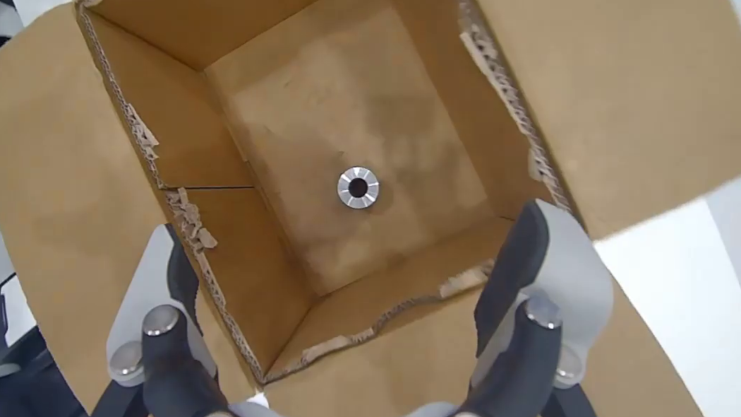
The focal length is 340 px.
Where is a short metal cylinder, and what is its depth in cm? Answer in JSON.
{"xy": [358, 186], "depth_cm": 32.4}
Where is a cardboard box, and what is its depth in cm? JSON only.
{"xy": [490, 12], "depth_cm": 19.8}
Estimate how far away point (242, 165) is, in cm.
36.7
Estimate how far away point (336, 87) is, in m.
0.365
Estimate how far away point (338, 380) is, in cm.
21.4
